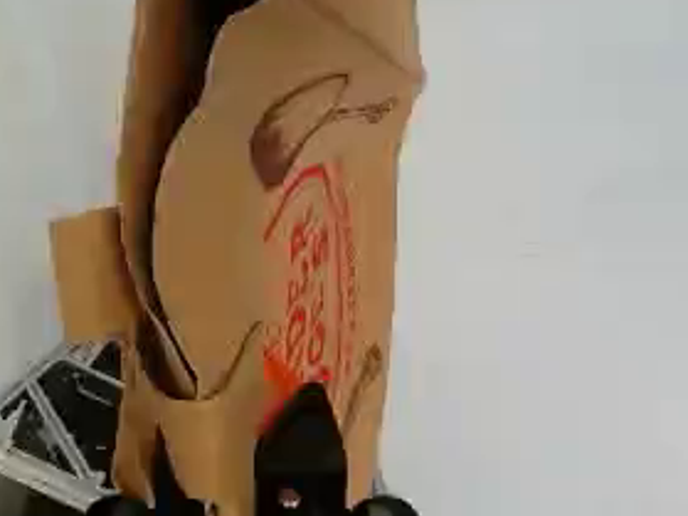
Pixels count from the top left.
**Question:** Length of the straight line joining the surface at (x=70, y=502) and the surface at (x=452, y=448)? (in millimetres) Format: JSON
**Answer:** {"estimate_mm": 801}

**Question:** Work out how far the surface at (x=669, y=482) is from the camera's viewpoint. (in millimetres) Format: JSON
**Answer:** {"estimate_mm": 1223}

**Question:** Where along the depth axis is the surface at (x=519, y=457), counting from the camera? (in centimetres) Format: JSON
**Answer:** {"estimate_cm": 119.3}

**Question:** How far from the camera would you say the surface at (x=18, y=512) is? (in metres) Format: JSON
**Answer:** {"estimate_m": 0.639}

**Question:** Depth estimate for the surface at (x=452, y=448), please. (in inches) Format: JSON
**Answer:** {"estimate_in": 46.4}

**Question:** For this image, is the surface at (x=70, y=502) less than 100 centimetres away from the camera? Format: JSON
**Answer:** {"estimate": true}

